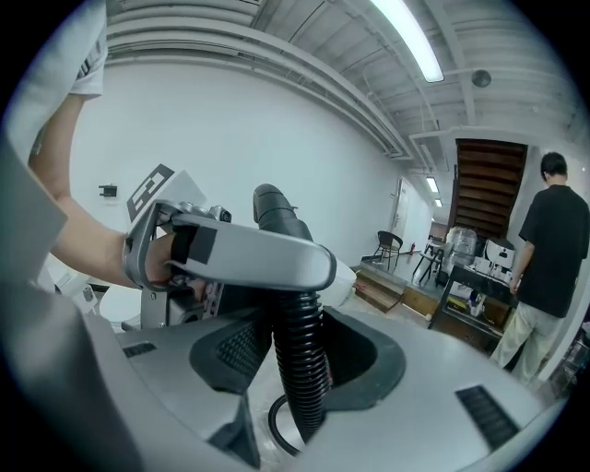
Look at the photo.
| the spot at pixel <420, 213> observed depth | 13.7 ft |
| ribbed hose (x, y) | <300, 355> |
